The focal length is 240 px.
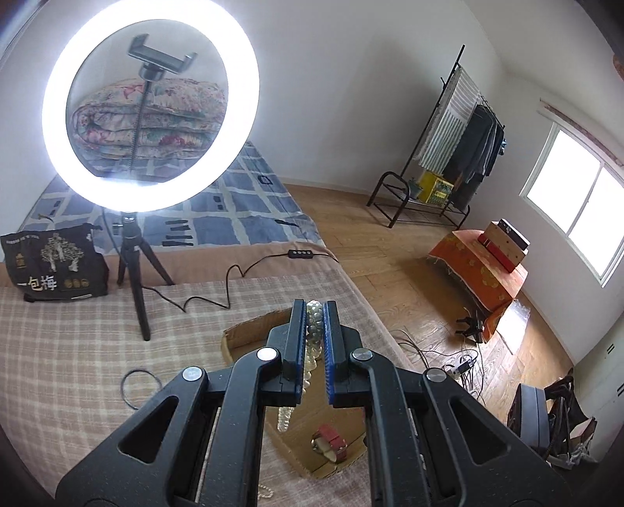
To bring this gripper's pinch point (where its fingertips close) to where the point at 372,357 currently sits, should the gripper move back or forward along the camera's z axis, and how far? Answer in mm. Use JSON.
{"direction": "back", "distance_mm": 55}

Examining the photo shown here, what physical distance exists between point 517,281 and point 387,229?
1.148m

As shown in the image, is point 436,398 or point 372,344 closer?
point 436,398

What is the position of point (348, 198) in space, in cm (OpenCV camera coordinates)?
(30.6, -40.5, 201.2)

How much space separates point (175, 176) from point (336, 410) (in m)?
0.413

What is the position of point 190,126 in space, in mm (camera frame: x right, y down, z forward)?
(-495, -486, 800)

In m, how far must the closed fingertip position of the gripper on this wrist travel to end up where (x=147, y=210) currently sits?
0.249

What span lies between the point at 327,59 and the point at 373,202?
4.245ft

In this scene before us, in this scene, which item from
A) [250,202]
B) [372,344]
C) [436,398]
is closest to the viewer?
[436,398]

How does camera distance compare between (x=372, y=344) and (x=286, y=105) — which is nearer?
(x=372, y=344)

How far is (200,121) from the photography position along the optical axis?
0.804 m

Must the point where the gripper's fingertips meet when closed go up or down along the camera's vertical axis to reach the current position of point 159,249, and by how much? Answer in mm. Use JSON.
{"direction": "up", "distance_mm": 29}

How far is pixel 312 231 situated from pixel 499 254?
157.9 centimetres

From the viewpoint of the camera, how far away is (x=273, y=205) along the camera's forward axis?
32.66 inches

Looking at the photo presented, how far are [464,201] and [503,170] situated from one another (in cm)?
87.0

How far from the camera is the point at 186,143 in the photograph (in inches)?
33.39

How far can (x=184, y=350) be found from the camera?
32.3 cm

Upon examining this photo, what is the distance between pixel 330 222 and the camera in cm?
156.1

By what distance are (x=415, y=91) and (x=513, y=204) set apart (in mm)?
1814

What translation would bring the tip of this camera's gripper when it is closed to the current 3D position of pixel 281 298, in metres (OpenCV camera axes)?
(-0.065, 0.073, 0.362)

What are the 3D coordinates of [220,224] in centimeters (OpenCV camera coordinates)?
(-25.7, -6.0, 63.7)

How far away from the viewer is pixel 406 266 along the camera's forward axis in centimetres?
146.4

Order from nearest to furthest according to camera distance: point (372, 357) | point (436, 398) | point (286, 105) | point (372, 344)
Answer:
point (436, 398)
point (372, 357)
point (372, 344)
point (286, 105)

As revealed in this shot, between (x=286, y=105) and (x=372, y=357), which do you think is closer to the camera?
(x=372, y=357)

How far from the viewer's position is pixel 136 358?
0.272 metres

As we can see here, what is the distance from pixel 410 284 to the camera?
1.329 meters

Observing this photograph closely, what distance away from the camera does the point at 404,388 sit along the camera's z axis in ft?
0.209
